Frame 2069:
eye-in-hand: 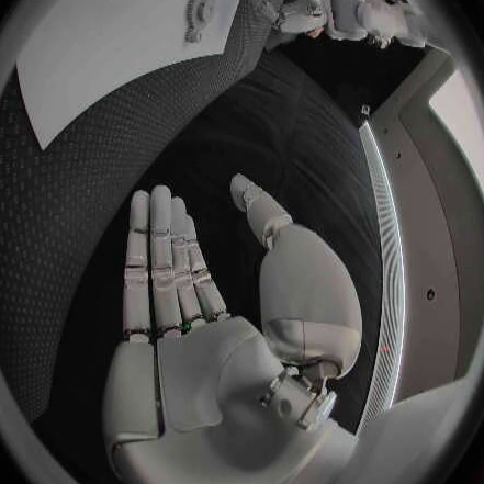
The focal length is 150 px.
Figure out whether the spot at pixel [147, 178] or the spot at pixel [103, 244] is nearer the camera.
the spot at pixel [103, 244]
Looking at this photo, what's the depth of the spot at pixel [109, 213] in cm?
18.6 cm
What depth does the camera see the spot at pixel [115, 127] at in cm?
12.2 cm
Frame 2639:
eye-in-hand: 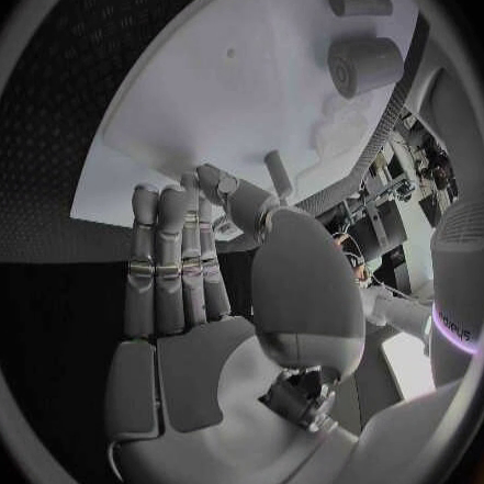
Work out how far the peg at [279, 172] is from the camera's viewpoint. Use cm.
13.2 cm
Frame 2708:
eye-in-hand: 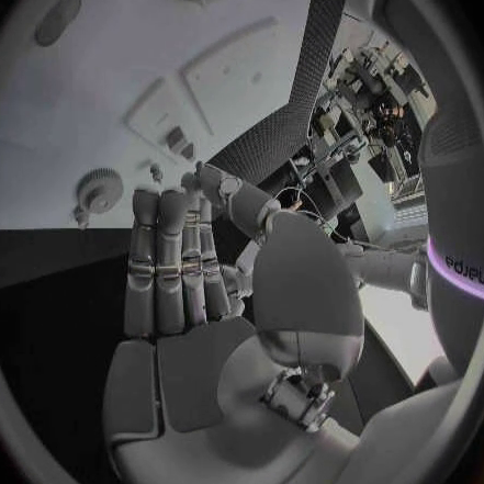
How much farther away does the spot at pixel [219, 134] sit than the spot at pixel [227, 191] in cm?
11.6 cm
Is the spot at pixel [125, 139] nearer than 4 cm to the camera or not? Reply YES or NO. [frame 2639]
NO
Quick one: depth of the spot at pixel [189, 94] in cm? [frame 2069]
23.6 cm
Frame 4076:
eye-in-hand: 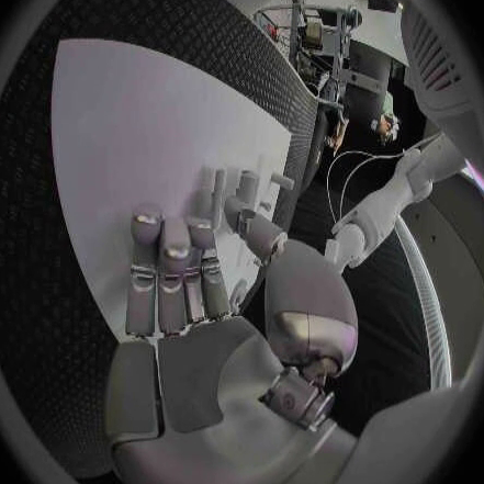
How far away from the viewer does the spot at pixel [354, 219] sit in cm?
34.1 cm
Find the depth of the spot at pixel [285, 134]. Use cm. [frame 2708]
36.9 cm
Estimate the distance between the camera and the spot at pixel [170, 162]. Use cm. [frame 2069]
27.4 cm
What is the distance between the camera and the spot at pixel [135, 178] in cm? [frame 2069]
22.2 cm
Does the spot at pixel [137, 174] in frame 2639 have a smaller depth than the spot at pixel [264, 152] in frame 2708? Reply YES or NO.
YES
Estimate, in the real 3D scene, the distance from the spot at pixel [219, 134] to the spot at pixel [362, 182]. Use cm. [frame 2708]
347.6 cm
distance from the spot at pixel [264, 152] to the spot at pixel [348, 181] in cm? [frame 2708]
108.6 cm
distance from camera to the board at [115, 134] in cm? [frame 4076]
5.5 cm
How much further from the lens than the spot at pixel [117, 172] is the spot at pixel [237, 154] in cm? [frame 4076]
9.4 cm
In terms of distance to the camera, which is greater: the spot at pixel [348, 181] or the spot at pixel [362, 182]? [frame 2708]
the spot at pixel [362, 182]
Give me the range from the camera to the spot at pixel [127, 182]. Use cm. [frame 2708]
15.9 cm
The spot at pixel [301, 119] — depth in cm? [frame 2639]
12.0 cm
